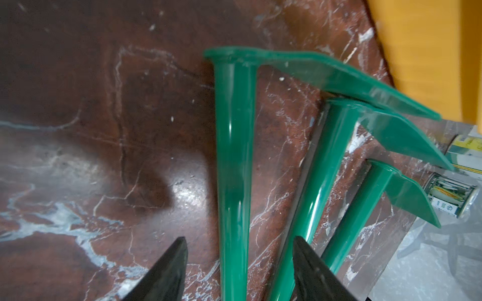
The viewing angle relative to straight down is 34°.
